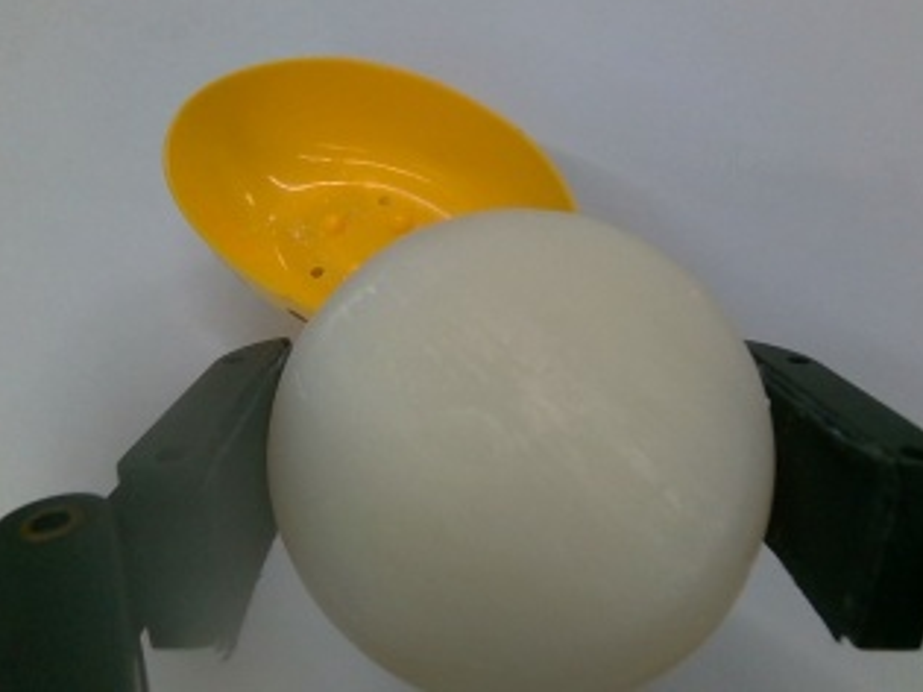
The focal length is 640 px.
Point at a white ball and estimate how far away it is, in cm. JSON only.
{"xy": [520, 450], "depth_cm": 7.0}
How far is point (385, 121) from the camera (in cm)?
19.1
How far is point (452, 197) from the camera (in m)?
0.19
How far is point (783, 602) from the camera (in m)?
0.16
